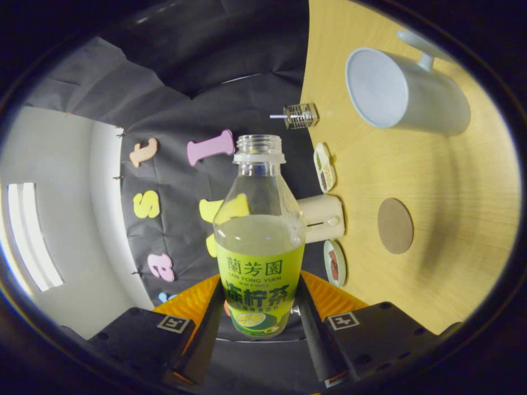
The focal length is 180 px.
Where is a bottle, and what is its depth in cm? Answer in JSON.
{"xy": [257, 223], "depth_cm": 9.4}
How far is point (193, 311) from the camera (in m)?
0.077
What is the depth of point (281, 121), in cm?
81.1
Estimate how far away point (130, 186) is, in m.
0.996
